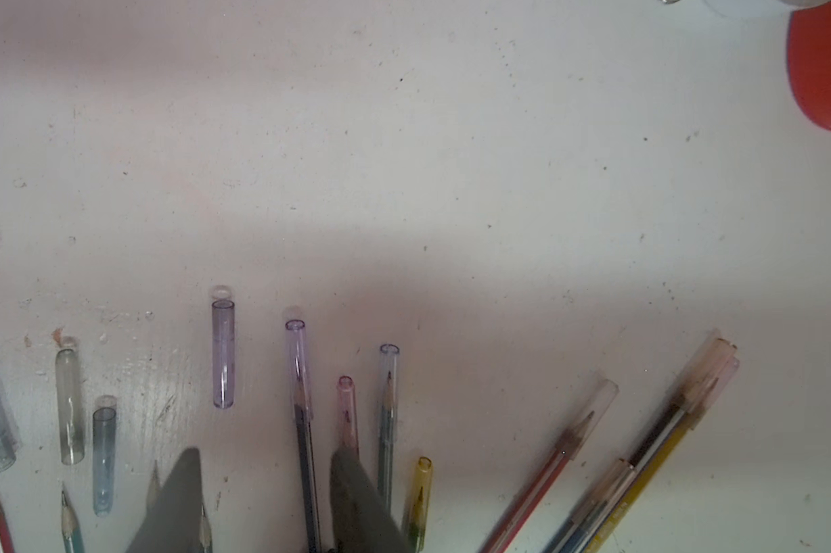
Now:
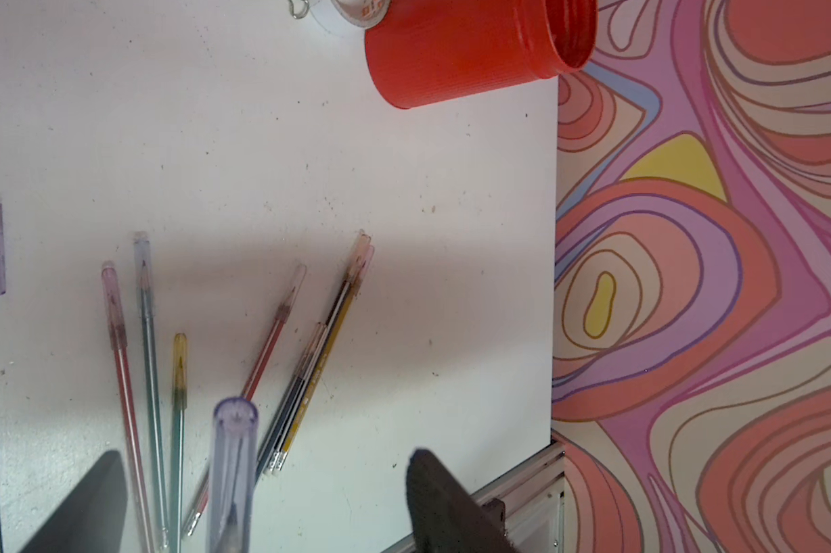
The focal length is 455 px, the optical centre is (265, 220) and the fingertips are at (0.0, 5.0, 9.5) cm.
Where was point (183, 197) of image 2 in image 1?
[448, 288]
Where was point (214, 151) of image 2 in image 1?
[501, 223]
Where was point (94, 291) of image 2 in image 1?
[328, 401]
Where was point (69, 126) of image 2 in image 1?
[315, 202]
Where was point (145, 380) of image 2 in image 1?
[375, 507]
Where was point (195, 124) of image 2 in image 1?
[478, 187]
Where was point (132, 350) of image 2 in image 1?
[365, 474]
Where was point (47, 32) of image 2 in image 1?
[297, 83]
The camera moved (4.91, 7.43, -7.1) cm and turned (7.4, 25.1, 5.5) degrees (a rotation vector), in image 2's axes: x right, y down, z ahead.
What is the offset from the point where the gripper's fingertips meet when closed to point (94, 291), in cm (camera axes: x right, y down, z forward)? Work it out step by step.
Same point in image 1: (328, 401)
Lens distortion: small
With the camera's turn undone = (328, 401) rotated by (-7.4, -25.1, -5.5) degrees = (144, 483)
Disparity in y = 483 - 291 = 192 px
Pixels from centre = 483 - 220 = 263 px
Depth = (focal length * move down - pixels from centre * move ahead) / disparity = (455 * 7.43 - 263 * (-7.1)) / 192 = (3380.65 - (-1867.3)) / 192 = 5247.95 / 192 = 27.3 cm
Right of the camera ~ -10.3 cm
Down from the camera ~ 4.0 cm
From the fingertips = (right, down, depth) - fingertips = (-10.3, 4.0, 27.3) - (0.0, 5.0, 9.5) = (-10.3, -1.0, 17.8) cm
Between the fingers? no
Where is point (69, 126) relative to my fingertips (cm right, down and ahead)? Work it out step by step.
Same point in image 1: (315, 202)
Lens distortion: small
With the camera's turn undone = (315, 202) rotated by (-7.4, -25.1, -5.5) degrees = (111, 267)
Disparity in y = 267 - 126 = 141 px
Pixels from centre = 267 - 220 = 47 px
Depth = (focal length * move down - pixels from centre * move ahead) / disparity = (455 * 7.43 - 47 * (-7.1)) / 141 = (3380.65 - (-333.7)) / 141 = 3714.35 / 141 = 26.3 cm
Right of the camera ~ -11.4 cm
Down from the camera ~ -5.1 cm
From the fingertips = (right, down, depth) - fingertips = (-11.4, -5.1, 26.3) - (0.0, 5.0, 9.5) = (-11.4, -10.1, 16.8) cm
Between the fingers? no
